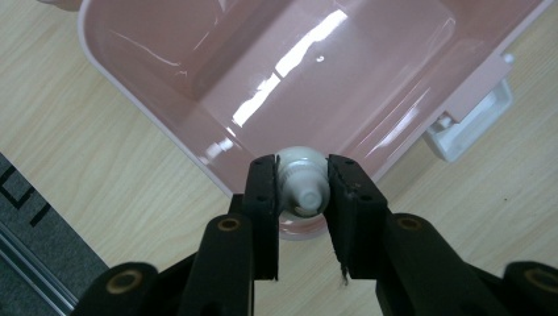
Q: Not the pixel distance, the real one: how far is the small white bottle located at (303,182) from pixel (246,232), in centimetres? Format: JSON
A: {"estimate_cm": 3.2}
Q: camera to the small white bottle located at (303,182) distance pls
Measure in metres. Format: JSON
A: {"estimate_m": 0.094}
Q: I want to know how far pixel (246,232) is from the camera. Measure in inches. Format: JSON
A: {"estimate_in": 2.7}
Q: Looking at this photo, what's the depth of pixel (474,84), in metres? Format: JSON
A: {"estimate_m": 0.120}
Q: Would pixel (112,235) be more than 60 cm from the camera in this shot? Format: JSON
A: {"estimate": false}
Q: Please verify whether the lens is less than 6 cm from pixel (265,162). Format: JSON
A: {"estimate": false}
